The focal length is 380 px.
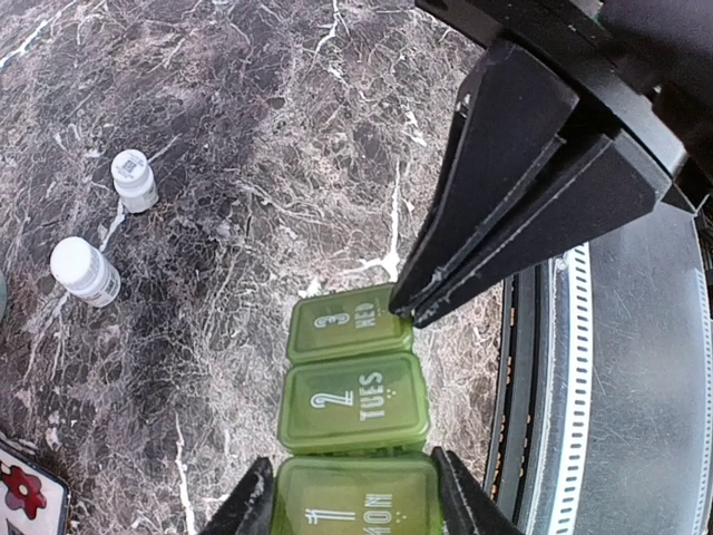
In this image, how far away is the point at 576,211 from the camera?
0.239 feet

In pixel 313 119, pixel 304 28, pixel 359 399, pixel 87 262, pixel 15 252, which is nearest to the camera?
pixel 359 399

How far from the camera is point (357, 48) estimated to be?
377 millimetres

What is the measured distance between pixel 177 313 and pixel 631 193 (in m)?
0.259

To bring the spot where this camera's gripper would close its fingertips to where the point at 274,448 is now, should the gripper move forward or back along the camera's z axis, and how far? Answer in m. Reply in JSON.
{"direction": "forward", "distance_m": 0.146}

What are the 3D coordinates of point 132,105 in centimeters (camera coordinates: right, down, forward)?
(-19.2, -14.6, 28.3)

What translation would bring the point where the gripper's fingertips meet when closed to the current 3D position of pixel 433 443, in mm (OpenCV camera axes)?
(64, 79, 176)

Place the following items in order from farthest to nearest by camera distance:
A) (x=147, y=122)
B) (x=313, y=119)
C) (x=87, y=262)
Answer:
(x=313, y=119) → (x=147, y=122) → (x=87, y=262)

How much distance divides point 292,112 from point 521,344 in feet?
0.969

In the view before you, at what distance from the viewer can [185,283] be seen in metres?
0.255

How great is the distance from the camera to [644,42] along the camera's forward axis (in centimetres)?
5.2

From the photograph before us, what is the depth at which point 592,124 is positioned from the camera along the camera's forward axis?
0.069 meters

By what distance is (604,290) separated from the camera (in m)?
0.368

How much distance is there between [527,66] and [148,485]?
0.288m

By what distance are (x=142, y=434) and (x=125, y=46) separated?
0.360 metres

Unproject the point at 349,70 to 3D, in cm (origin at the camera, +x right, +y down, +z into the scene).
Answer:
(0.2, -20.6, 36.1)

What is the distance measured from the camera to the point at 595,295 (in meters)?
0.360

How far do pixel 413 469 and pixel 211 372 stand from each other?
0.644ft

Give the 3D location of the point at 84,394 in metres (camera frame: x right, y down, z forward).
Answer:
(-0.181, 0.086, 0.210)

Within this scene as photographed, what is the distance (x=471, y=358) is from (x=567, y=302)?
0.135m

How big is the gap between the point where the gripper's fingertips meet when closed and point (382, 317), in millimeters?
46

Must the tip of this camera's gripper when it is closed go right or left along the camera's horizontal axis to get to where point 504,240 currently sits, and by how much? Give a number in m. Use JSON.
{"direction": "right", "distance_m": 0.034}

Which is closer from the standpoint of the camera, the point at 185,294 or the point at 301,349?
the point at 301,349

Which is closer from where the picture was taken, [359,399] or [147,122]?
[359,399]

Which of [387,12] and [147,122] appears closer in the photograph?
[147,122]

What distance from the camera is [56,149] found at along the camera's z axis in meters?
0.251

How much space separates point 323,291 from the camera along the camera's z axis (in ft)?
0.927
